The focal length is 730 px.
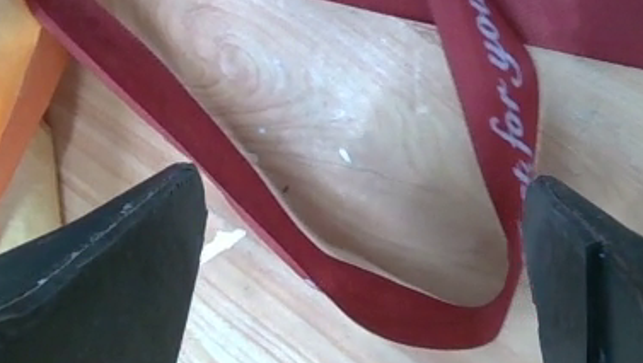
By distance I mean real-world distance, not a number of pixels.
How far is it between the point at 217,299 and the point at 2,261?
0.406 feet

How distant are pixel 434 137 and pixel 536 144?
0.03m

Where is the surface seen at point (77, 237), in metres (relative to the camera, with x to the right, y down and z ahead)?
(-0.034, 0.008, 0.109)

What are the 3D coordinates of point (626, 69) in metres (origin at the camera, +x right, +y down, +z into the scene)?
(0.071, -0.026, 0.162)

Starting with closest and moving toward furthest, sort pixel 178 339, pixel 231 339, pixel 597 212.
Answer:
pixel 597 212 < pixel 178 339 < pixel 231 339

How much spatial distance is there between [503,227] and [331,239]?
0.158 feet

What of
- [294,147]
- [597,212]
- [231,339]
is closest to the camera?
[597,212]

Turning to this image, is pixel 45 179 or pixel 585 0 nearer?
pixel 585 0

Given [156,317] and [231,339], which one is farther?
[231,339]

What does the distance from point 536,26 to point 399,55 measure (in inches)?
1.39

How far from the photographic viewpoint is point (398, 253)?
0.20 metres

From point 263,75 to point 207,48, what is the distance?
19mm

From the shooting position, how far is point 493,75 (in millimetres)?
165

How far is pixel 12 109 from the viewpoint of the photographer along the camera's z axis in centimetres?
20.4

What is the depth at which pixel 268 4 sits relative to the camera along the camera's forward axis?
0.641 ft

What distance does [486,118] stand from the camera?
0.17 metres

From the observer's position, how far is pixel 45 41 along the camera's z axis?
0.681 ft

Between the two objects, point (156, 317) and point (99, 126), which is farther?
point (99, 126)

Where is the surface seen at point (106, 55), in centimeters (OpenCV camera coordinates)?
(-5.7, -3.4, 20.0)

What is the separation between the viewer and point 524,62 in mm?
167

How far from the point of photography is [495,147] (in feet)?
0.55

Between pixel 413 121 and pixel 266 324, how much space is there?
75 mm

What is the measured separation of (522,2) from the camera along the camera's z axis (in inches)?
6.59
